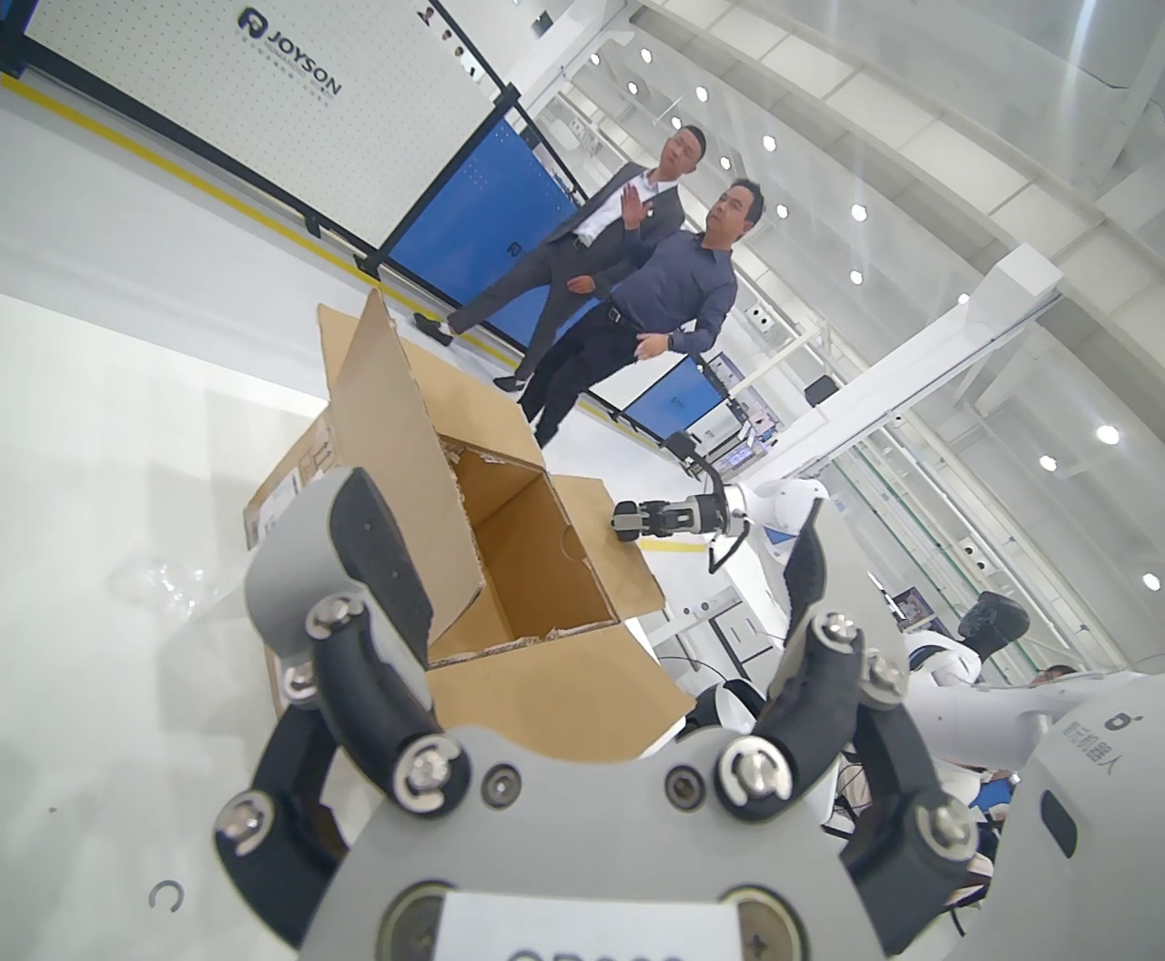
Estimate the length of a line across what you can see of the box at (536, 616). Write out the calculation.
Real span: about 40.5 cm
Endpoints: (319, 417), (662, 731)
Span in the image = sqrt((662 - 319)^2 + (731 - 417)^2) = 465 px
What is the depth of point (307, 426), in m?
0.530
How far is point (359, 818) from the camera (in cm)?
33.0
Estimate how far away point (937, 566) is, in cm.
529.6
